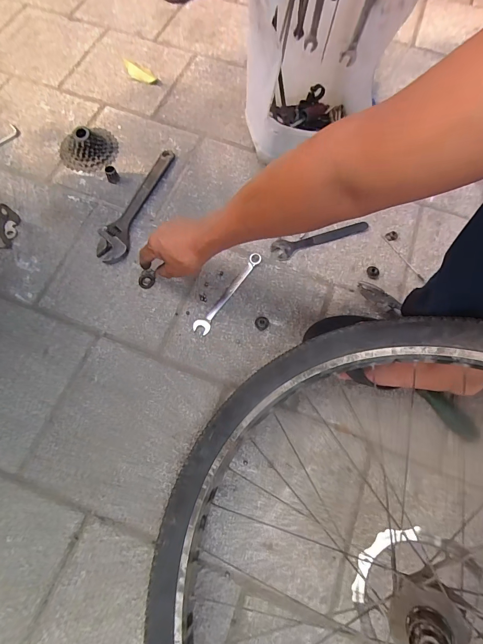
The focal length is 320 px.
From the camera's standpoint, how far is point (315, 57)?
0.63 metres

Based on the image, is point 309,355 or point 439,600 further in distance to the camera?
point 309,355

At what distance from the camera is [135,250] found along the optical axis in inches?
24.64

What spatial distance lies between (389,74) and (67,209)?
856 mm

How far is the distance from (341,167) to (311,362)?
267mm

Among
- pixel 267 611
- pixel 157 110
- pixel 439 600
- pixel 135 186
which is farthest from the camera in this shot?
pixel 157 110

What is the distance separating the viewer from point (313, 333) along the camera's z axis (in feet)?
1.83

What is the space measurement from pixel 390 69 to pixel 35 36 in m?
1.01

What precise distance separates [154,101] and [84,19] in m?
0.47

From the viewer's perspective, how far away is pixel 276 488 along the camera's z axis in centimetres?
49.5

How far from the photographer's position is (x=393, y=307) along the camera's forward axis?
0.56 metres

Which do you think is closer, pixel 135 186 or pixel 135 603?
pixel 135 603

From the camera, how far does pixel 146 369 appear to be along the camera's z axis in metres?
0.55

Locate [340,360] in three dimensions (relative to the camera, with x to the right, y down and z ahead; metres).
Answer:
(0.136, 0.052, 0.443)

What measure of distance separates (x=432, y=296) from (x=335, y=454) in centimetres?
27.7

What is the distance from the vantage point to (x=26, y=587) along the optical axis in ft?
1.52

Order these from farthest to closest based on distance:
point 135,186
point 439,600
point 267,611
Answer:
point 135,186
point 267,611
point 439,600

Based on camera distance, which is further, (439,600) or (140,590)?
(140,590)

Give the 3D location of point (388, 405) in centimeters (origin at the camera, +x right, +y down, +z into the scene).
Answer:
(24.4, 13.9, 53.7)

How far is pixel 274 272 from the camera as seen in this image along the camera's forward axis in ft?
1.99

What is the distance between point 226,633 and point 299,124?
89.9cm

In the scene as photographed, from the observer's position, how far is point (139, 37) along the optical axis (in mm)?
901

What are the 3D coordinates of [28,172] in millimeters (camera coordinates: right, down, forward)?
(-474, -333, 722)
